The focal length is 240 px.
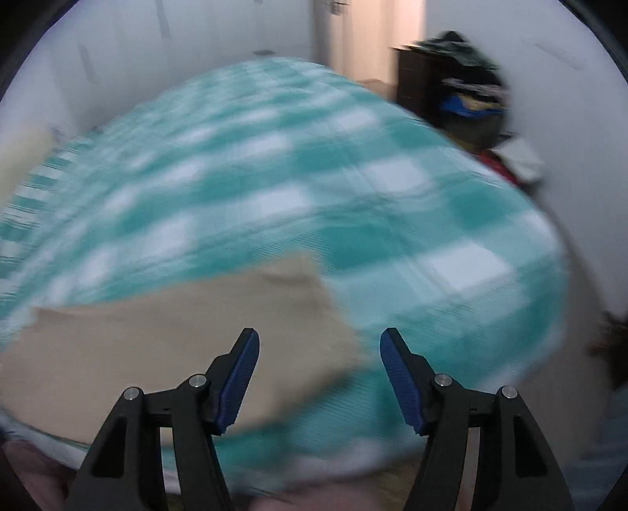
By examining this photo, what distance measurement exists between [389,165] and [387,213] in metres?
0.096

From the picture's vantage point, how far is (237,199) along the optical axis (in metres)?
0.318

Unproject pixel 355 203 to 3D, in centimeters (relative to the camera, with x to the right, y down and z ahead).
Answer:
(4.6, -8.1, 28.5)

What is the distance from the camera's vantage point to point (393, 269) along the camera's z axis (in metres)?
0.230

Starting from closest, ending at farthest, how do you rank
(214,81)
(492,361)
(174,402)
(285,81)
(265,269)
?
1. (174,402)
2. (492,361)
3. (265,269)
4. (285,81)
5. (214,81)

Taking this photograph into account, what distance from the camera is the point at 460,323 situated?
0.186 m

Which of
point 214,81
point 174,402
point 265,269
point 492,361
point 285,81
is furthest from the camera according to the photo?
point 214,81

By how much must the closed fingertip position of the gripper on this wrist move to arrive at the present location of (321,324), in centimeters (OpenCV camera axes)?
(0.2, 1.0, 7.3)

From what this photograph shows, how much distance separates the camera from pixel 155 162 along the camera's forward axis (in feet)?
1.412

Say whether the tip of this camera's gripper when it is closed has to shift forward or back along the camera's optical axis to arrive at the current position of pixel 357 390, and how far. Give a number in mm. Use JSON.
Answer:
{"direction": "forward", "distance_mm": 35}

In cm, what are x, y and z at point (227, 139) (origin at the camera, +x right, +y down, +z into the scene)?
(-18.8, -27.3, 42.6)

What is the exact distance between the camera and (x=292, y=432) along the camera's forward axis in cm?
15.0

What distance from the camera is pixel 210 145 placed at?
42.4 cm

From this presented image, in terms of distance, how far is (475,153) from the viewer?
974 mm

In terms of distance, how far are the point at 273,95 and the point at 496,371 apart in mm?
758

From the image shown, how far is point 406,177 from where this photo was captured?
0.297 metres

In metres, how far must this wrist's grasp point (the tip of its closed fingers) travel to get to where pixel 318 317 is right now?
0.078

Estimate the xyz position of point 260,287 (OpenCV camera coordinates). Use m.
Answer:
(-0.055, 0.017, 0.227)

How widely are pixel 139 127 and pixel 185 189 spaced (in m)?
0.728

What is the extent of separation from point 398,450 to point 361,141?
40.4cm

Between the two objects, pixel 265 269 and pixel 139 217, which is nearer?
pixel 265 269

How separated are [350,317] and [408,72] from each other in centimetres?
159.8

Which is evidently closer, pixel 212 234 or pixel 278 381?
pixel 278 381

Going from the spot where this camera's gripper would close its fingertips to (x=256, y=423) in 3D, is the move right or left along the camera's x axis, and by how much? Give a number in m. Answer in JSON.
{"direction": "left", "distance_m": 0.048}

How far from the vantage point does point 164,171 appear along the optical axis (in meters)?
0.398

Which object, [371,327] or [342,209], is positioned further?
[342,209]

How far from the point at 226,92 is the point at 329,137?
1.989 feet
